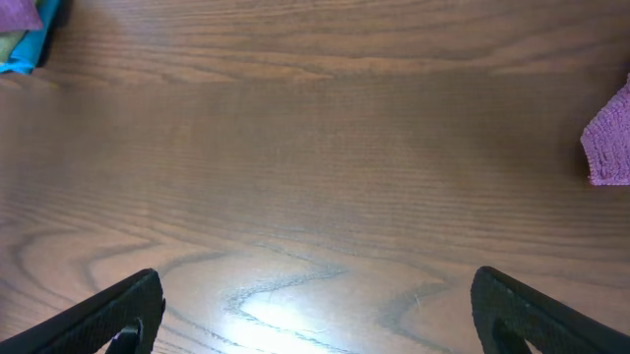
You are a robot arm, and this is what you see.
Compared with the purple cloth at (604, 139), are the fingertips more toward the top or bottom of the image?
bottom

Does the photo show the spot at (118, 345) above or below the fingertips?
below

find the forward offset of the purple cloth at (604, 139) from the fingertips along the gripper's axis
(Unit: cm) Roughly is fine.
15 cm

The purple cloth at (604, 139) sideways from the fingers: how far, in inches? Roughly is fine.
8 in right

